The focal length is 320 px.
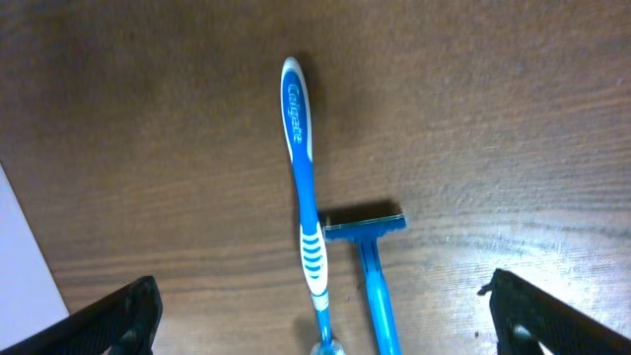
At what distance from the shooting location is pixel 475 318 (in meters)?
0.169

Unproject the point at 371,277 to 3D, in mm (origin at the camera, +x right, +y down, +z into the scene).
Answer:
(28, 49, 155)

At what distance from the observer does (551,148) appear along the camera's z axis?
14.5 cm

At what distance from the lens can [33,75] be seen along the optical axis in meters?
0.178

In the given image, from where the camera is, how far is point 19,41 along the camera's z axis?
0.175 metres

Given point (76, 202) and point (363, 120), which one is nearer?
point (363, 120)

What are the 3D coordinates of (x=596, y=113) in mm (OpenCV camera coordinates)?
(125, -27, 139)

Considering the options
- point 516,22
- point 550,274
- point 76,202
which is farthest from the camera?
point 76,202

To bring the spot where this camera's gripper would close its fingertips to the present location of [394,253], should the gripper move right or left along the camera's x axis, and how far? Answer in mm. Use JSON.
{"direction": "right", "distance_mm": 43}

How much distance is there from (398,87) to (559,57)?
6.8cm

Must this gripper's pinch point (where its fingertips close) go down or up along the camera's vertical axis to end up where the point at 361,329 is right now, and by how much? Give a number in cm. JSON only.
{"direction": "down", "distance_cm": 5.2}

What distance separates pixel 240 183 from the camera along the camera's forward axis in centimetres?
17.3

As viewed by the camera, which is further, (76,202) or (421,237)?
(76,202)

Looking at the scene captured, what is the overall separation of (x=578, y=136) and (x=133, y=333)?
7.25 inches

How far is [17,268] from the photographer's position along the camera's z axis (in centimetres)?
18.9

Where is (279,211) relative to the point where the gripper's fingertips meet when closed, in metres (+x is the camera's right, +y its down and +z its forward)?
(-0.018, -0.016, 0.078)

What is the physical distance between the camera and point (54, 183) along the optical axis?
192 mm

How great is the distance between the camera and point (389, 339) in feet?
0.538

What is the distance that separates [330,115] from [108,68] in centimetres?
12.2

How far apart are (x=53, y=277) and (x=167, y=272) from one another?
84 millimetres

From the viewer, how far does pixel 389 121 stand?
15.3cm

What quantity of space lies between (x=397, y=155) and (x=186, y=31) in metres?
0.122

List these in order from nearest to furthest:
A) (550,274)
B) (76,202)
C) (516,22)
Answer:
1. (516,22)
2. (550,274)
3. (76,202)

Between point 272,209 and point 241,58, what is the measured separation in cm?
7.9

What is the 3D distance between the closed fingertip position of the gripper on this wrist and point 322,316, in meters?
0.092

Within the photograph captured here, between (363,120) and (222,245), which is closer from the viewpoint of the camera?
(363,120)

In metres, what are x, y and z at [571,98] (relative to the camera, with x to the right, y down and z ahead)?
(0.114, -0.034, 0.139)
